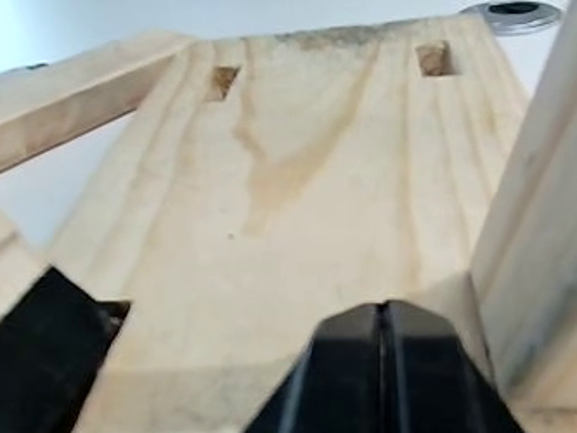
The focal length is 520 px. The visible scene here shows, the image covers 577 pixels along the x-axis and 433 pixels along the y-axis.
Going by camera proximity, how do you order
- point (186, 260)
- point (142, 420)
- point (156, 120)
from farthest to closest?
point (156, 120) → point (186, 260) → point (142, 420)

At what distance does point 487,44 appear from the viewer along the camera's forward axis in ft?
0.677

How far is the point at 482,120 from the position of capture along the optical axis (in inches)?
6.25

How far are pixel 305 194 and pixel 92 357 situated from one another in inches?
2.60

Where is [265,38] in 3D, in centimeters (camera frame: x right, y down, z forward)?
(-0.9, -7.7, 25.3)

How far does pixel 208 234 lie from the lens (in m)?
0.133

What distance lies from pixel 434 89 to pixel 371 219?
7.6cm

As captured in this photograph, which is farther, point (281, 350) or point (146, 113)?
point (146, 113)

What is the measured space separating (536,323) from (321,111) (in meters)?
0.124

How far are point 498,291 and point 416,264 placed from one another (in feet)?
0.084

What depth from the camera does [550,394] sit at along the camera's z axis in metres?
0.076

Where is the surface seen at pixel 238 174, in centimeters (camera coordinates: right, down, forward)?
(-1.4, -1.2, 15.7)

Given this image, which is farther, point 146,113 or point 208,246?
point 146,113

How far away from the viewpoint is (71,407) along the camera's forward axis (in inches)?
3.68

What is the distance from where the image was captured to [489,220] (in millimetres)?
97

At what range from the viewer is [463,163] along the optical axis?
14.2cm

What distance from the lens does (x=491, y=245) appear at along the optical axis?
0.096m

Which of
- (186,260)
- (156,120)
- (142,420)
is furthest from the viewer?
(156,120)

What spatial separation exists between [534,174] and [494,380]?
0.036m

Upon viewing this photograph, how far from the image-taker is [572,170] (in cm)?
6.6

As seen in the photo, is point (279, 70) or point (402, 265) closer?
point (402, 265)

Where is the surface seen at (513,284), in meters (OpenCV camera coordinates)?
(0.037, 0.011, 0.081)

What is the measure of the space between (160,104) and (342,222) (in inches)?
4.23
